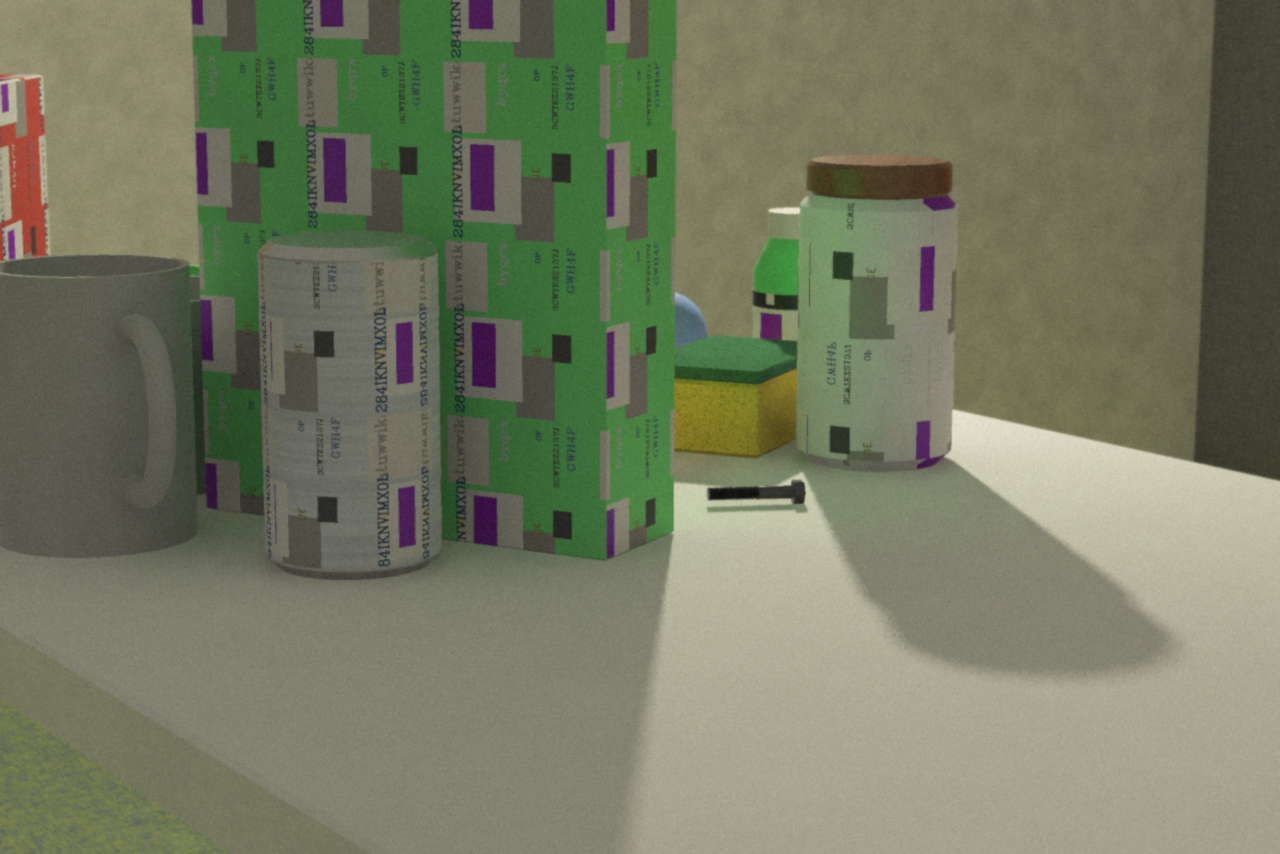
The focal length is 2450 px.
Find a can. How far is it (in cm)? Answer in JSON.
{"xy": [350, 403], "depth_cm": 88.2}
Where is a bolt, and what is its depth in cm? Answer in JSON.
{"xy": [760, 492], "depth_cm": 102.5}
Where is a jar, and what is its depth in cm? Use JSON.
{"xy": [876, 312], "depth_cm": 107.5}
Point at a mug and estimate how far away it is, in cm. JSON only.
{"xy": [96, 405], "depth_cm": 92.1}
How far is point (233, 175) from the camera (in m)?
0.982
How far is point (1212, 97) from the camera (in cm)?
542.1
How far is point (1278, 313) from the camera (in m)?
5.318
